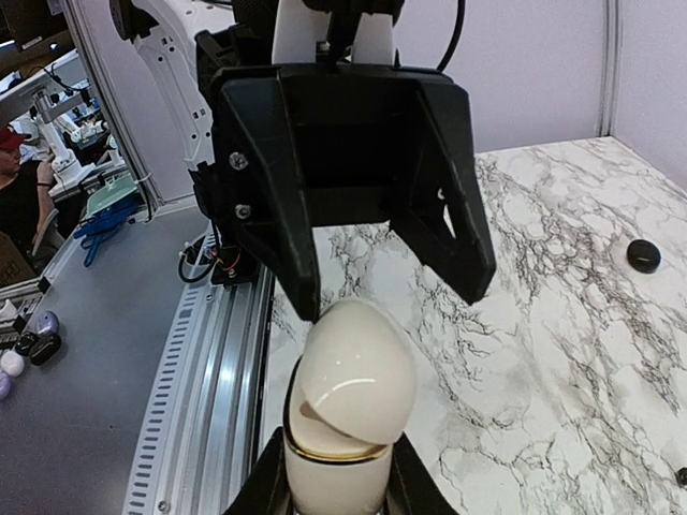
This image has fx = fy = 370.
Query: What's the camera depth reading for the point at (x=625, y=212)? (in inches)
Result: 17.0
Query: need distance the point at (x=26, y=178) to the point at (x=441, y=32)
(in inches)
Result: 70.1
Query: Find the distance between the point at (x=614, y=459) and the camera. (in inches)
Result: 8.3
